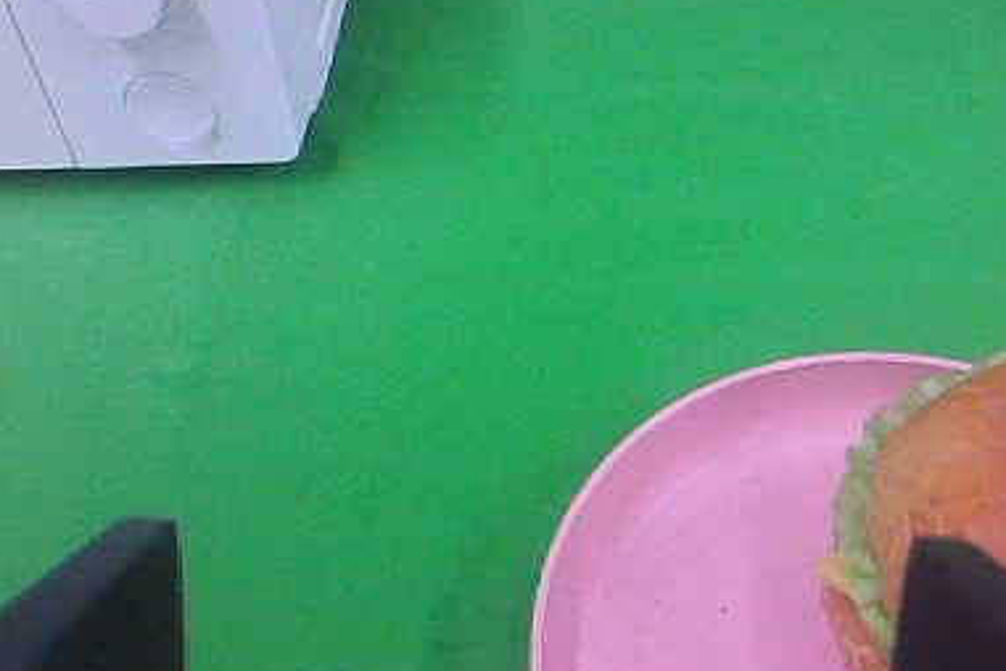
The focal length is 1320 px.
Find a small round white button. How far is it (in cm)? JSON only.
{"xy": [170, 106], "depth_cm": 51.0}
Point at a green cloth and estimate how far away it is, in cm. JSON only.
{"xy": [735, 72], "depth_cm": 57.4}
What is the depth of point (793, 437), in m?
0.434
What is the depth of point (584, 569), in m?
0.395
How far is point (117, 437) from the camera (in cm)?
46.4
